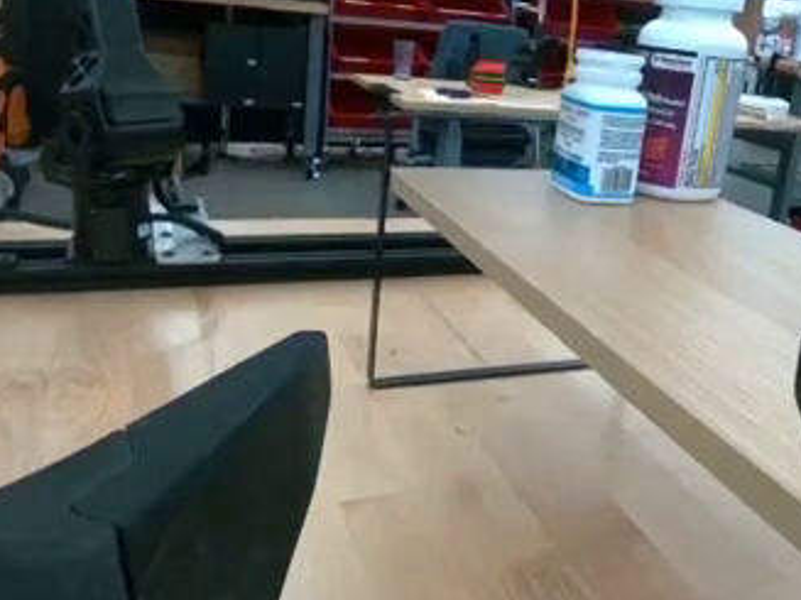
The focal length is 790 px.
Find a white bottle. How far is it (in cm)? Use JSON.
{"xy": [598, 101], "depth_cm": 43.3}
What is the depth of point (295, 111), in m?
3.729
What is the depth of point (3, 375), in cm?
47.6
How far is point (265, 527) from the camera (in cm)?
8.3
